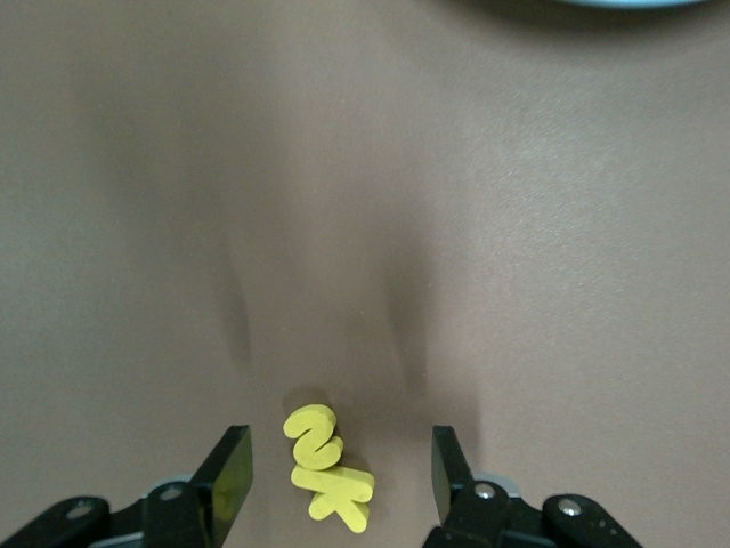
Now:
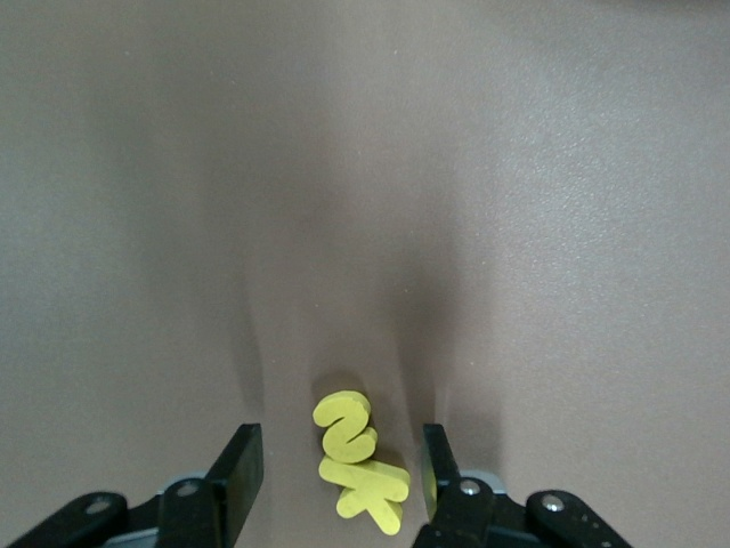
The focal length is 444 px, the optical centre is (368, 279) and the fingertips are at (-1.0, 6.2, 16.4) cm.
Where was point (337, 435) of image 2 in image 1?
[306, 445]
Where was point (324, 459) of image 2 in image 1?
[295, 467]
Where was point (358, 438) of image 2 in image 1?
[325, 447]
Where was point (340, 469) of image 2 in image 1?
[310, 476]
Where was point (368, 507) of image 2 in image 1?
[337, 509]
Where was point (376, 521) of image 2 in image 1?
[345, 521]
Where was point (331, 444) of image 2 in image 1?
[301, 453]
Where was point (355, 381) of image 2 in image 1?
[321, 395]
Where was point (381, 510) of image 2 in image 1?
[349, 511]
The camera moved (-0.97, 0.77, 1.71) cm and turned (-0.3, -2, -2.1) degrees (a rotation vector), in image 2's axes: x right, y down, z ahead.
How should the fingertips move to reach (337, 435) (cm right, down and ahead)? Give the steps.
Match in image 1: (306, 445)
Lens distortion: small
Corrected for the turn = (306, 445) rotated by (0.3, 2, 2.1) degrees = (316, 440)
Shift in x = 316 - 337 = -21 px
Pixels from centre = 316 - 368 = -52 px
Depth = (focal length * move right - pixels from centre * move ahead) / shift = (444 * (-0.97) - (-52) * 1.71) / (-21) = (-430.68 - (-88.92)) / (-21) = -341.76 / (-21) = 16.3 cm
Right of the camera = (x - centre x) * depth / focal length = (337 - 368) * 16.3 / 444 = -1.1 cm
Down from the camera = (y - centre y) * depth / focal length = (435 - 279) * 16.3 / 444 = 5.7 cm
Offset = (right, down, depth) - fingertips = (-1.1, 5.7, 16.3) - (-1.0, 6.2, 16.4) = (-0.1, -0.5, -0.1) cm
Between the fingers? yes
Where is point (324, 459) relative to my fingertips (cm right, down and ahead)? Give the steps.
Match in image 1: (295, 467)
Lens distortion: small
Corrected for the turn = (295, 467) rotated by (0.3, 2, 2.1) degrees = (304, 461)
Shift in x = 304 - 324 = -20 px
Pixels from centre = 304 - 368 = -64 px
Depth = (focal length * move right - pixels from centre * move ahead) / shift = (444 * (-0.97) - (-64) * 1.71) / (-20) = (-430.68 - (-109.44)) / (-20) = -321.24 / (-20) = 16.1 cm
Right of the camera = (x - centre x) * depth / focal length = (324 - 368) * 16.1 / 444 = -1.6 cm
Down from the camera = (y - centre y) * depth / focal length = (459 - 279) * 16.1 / 444 = 6.5 cm
Offset = (right, down, depth) - fingertips = (-1.6, 6.5, 16.1) - (-1.0, 6.2, 16.4) = (-0.6, 0.3, -0.3) cm
Between the fingers? yes
